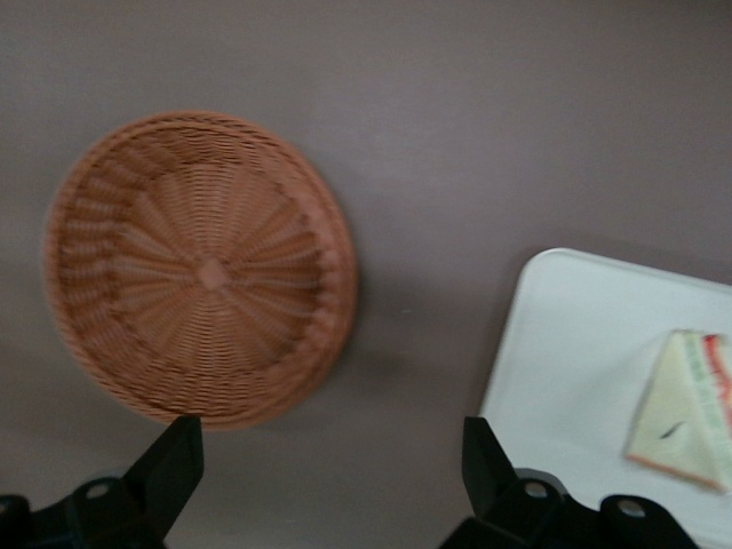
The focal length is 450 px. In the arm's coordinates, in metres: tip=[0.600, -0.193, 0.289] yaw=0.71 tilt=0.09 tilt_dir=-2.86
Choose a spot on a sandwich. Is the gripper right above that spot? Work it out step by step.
Sandwich: at (684, 410)
Going straight down, the gripper lands at: (378, 295)
Gap right in the image ≈ 0.303 m
Gap up in the image ≈ -0.114 m
Image right, in the arm's axes = (cos(yaw), sin(yaw)) = (cos(0.71), sin(0.71)) = (0.758, 0.652)
Image up, in the arm's axes = (-sin(yaw), cos(yaw)) = (-0.652, 0.758)
Move = gap right · image right + gap up · image up = 0.303 · (0.758, 0.652) + (-0.114) · (-0.652, 0.758) = (0.304, 0.111) m
Target = tip + move = (0.600, -0.193) + (0.304, 0.111) = (0.904, -0.082) m
Distance to move = √(0.304² + 0.111²) = 0.324 m
Lined up (within 0.02 m)? 0.324 ≥ 0.02, so no
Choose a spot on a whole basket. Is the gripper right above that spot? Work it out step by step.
Whole basket: at (200, 265)
Going straight down, the gripper lands at: (378, 295)
Gap right in the image ≈ -0.177 m
Gap up in the image ≈ 0.032 m
Image right, in the arm's axes = (cos(yaw), sin(yaw)) = (cos(0.71), sin(0.71)) = (0.758, 0.652)
Image up, in the arm's axes = (-sin(yaw), cos(yaw)) = (-0.652, 0.758)
Move = gap right · image right + gap up · image up = -0.177 · (0.758, 0.652) + 0.032 · (-0.652, 0.758) = (-0.155, -0.091) m
Target = tip + move = (0.600, -0.193) + (-0.155, -0.091) = (0.445, -0.284) m
Distance to move = √((-0.155)² + (-0.091)²) = 0.180 m
Lined up (within 0.02 m)? 0.180 ≥ 0.02, so no
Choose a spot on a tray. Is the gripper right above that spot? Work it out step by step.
Tray: at (561, 355)
Going straight down, the gripper lands at: (378, 295)
Gap right in the image ≈ 0.183 m
Gap up in the image ≈ -0.061 m
Image right, in the arm's axes = (cos(yaw), sin(yaw)) = (cos(0.71), sin(0.71)) = (0.758, 0.652)
Image up, in the arm's axes = (-sin(yaw), cos(yaw)) = (-0.652, 0.758)
Move = gap right · image right + gap up · image up = 0.183 · (0.758, 0.652) + (-0.061) · (-0.652, 0.758) = (0.178, 0.073) m
Target = tip + move = (0.600, -0.193) + (0.178, 0.073) = (0.778, -0.120) m
Distance to move = √(0.178² + 0.073²) = 0.192 m
Lined up (within 0.02 m)? 0.192 ≥ 0.02, so no
